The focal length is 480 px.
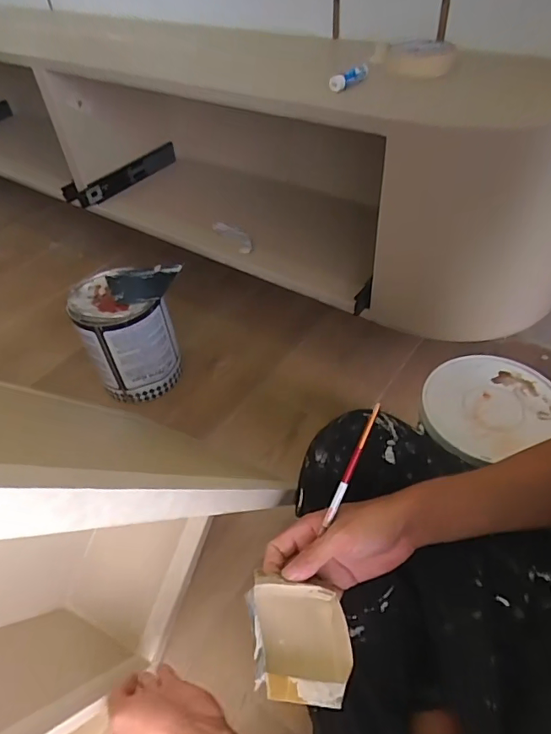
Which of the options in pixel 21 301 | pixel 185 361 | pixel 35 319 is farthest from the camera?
pixel 21 301

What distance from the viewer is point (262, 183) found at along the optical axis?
1060mm

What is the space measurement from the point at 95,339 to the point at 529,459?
65.0 cm

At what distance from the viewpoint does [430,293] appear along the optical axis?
69.4 cm

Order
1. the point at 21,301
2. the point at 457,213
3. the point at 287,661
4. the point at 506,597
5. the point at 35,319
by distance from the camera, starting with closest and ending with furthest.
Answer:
the point at 287,661 → the point at 506,597 → the point at 457,213 → the point at 35,319 → the point at 21,301

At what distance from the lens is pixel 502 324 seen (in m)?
0.73

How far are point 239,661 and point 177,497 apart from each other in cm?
46.2

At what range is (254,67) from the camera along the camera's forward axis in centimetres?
89.1

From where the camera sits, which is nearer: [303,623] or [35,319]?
[303,623]

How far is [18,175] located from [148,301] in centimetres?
59.3

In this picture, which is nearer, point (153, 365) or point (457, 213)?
point (457, 213)

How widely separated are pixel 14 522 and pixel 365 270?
806 millimetres

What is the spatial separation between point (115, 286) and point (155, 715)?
2.124ft

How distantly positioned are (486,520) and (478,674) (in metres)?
0.13

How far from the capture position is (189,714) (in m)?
0.42

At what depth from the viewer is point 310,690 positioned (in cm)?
36.7

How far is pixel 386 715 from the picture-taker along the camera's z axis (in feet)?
1.66

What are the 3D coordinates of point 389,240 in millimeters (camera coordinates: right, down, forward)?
(149, -166, 634)

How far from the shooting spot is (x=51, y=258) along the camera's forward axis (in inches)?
47.61

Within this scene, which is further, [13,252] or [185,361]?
[13,252]

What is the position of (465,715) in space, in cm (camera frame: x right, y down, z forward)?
(16.7, 30.8, 43.1)

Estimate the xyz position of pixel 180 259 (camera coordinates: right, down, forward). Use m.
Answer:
(-0.215, -0.245, 1.094)

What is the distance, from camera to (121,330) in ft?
2.64
